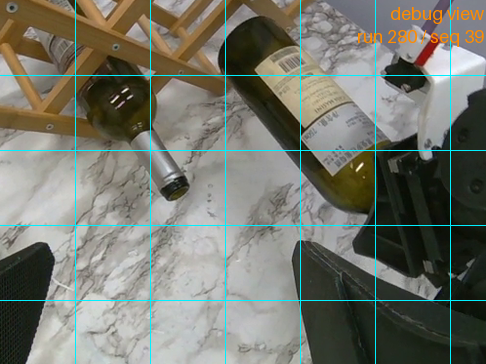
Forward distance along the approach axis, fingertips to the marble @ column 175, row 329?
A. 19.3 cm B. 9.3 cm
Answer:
B
